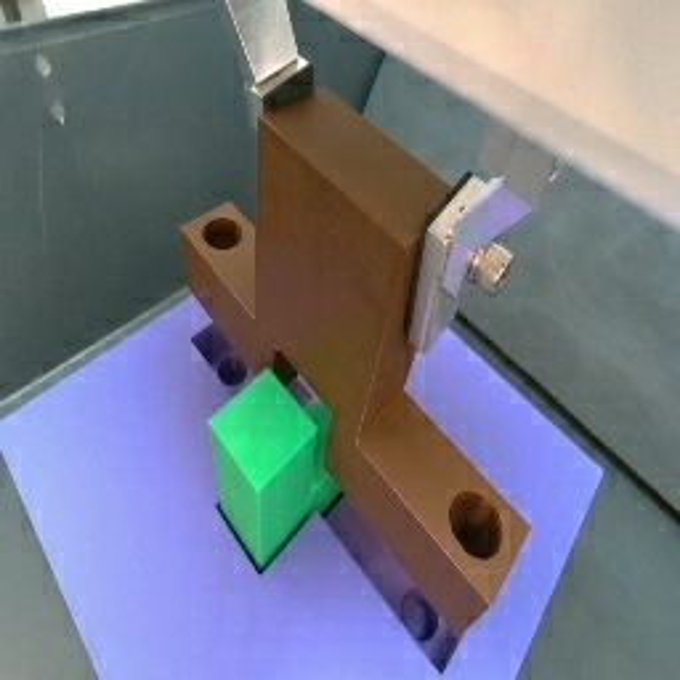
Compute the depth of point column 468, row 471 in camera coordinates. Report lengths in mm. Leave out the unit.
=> 156
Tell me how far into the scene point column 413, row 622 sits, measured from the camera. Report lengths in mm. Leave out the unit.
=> 203
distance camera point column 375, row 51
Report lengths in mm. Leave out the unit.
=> 402
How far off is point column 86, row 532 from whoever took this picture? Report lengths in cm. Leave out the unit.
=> 18.0
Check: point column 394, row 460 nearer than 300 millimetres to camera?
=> yes
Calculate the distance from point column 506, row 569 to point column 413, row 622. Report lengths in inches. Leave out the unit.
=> 3.3
